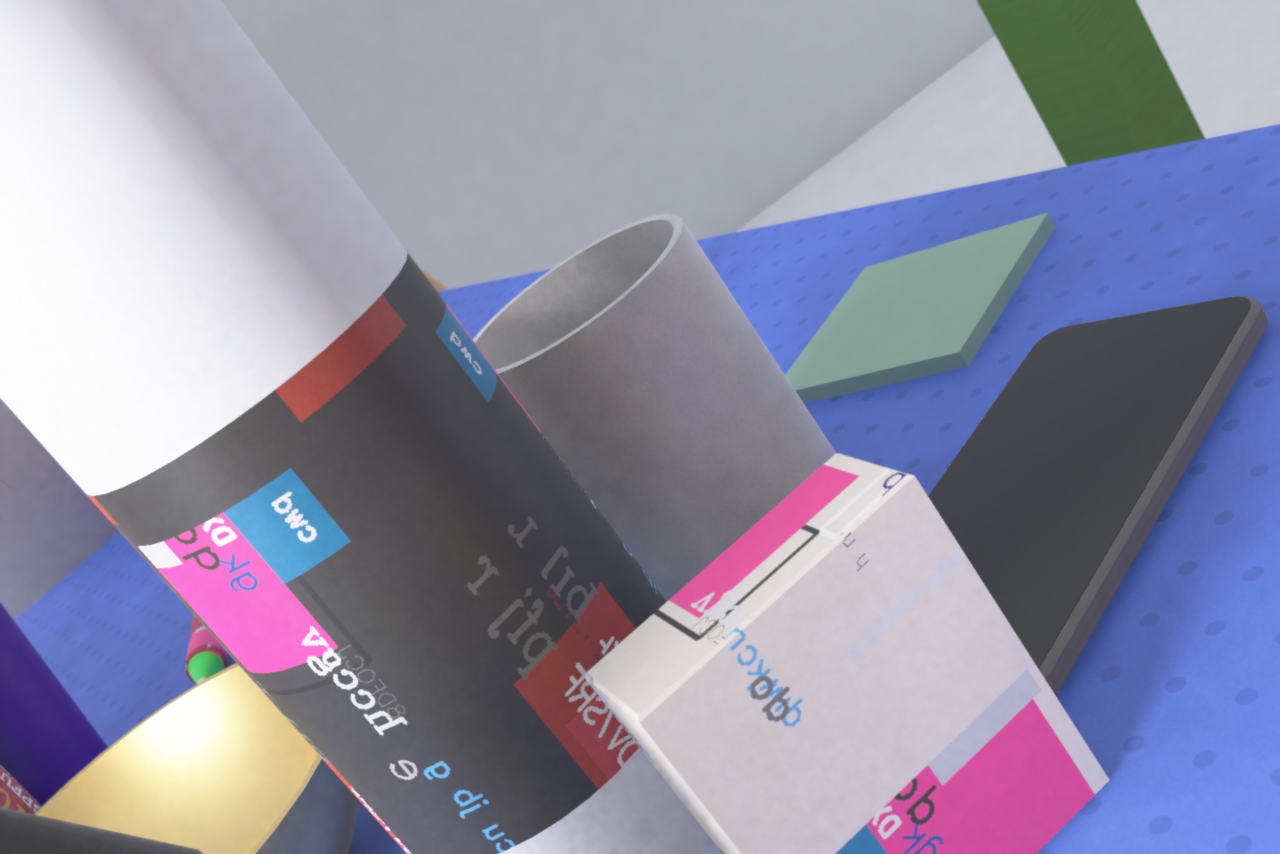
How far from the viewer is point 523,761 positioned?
0.327 metres

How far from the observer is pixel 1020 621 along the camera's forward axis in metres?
0.350

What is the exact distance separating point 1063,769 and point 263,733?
0.987 ft

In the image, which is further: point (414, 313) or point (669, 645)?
point (414, 313)

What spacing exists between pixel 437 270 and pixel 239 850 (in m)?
2.645

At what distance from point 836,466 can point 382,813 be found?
13.7 cm

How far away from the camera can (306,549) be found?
304 mm

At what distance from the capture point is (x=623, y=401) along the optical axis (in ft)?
1.319

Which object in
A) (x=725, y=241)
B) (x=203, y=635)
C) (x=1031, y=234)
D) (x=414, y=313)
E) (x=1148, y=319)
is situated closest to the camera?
(x=414, y=313)

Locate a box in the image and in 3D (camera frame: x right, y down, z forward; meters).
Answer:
(849,688), at (0.039, 0.048, 0.276)

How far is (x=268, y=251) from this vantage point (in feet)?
0.963

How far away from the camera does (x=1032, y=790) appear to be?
29.5 centimetres

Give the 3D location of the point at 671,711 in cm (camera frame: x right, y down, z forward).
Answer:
(0.6, 5.0, 26.2)

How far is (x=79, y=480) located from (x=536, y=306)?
0.180 metres

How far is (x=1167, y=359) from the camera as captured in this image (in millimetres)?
407

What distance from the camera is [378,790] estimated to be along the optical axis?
1.105 ft

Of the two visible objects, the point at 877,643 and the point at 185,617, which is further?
the point at 185,617

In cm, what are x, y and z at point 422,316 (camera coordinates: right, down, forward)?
(-4.7, -2.4, 32.0)
